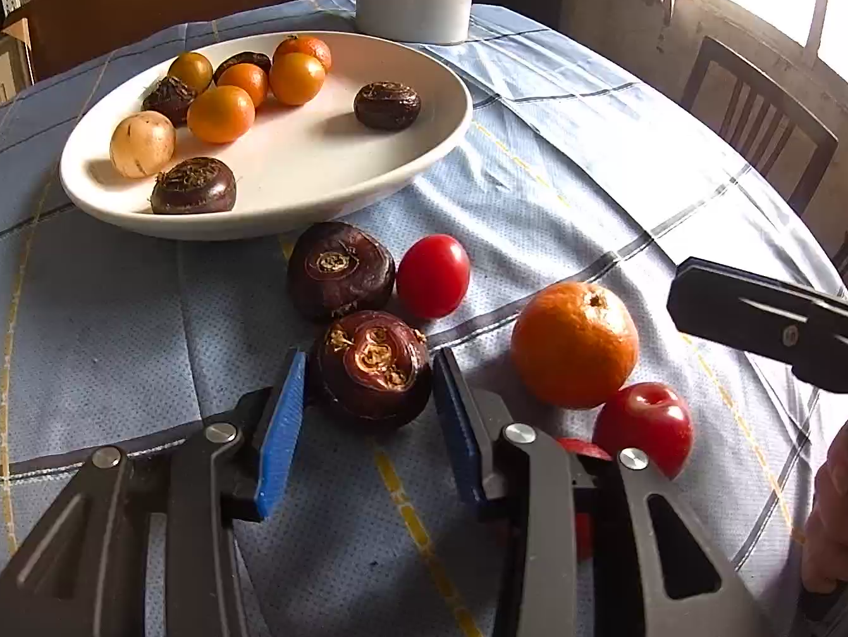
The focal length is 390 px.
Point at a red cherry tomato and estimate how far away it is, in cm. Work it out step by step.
Position in the image: (433, 276)
Endpoints: (419, 239), (446, 316)
Size in pixels = sqrt((446 - 419)**2 + (316 - 239)**2) = 82 px
Actual size ~ 3.0 cm
Distance = focal length * actual size / size in pixels = 390 * 3.0 / 82 = 14.3 cm
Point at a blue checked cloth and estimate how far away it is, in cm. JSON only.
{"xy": [59, 330], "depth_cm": 13.8}
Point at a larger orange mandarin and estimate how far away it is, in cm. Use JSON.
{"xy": [575, 346], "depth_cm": 10.6}
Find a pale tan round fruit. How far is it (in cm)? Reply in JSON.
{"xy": [142, 144], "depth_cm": 17.8}
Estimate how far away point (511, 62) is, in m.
0.366
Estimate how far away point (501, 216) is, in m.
0.195
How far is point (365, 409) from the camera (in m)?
0.110
